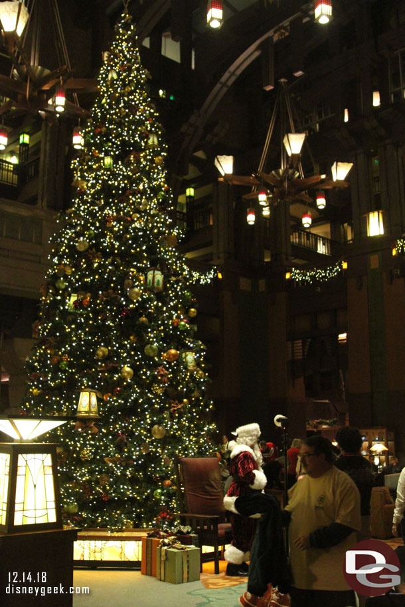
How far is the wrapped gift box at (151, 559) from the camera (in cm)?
551.6
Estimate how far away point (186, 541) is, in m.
5.500
